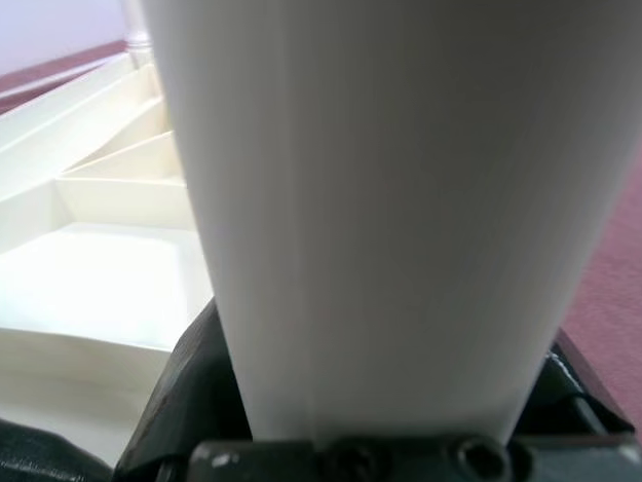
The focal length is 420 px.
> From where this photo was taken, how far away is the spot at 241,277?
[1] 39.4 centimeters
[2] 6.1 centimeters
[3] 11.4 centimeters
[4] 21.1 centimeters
[2] 6.1 centimeters
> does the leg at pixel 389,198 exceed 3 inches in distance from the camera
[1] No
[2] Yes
[1] No
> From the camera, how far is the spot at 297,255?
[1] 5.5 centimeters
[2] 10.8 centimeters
[1] 5.5 centimeters
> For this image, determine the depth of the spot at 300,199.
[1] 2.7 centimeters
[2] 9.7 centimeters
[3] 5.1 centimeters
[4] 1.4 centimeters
[3] 5.1 centimeters
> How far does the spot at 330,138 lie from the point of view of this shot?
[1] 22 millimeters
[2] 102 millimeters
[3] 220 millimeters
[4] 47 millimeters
[4] 47 millimeters
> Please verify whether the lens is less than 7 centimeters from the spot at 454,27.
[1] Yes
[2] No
[1] Yes
